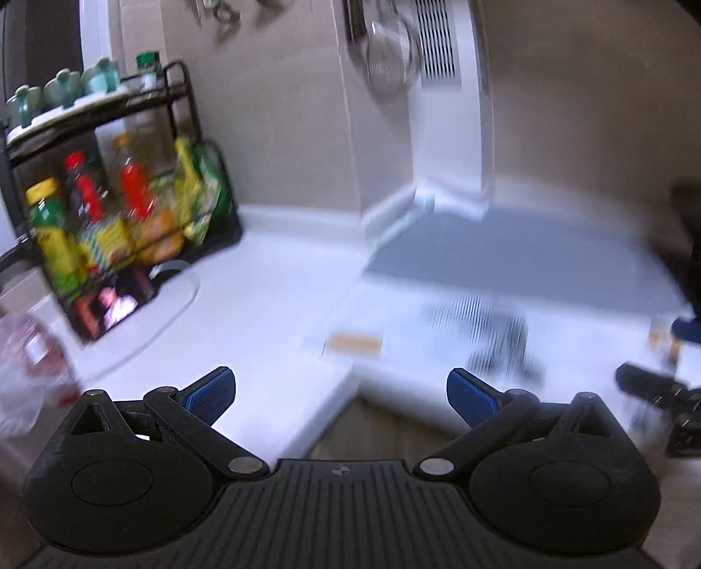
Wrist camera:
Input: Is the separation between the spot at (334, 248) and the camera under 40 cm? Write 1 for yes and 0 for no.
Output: 0
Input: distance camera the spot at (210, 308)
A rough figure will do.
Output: 47 cm.
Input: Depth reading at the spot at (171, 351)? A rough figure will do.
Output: 40 cm.
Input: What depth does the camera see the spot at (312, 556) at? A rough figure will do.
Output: 4 cm.
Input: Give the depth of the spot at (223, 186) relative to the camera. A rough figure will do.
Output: 61 cm.
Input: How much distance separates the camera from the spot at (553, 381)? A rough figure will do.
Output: 26 cm.
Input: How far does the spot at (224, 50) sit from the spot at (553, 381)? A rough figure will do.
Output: 74 cm.
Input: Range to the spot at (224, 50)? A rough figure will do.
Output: 47 cm.
